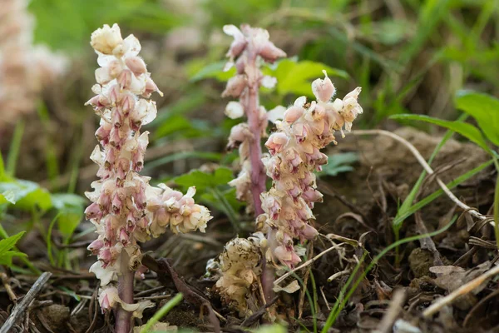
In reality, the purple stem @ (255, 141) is 5 mm wide.
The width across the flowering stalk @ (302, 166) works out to 24 mm.
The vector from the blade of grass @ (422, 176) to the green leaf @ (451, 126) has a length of 45 mm.
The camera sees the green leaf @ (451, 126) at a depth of 376 mm.
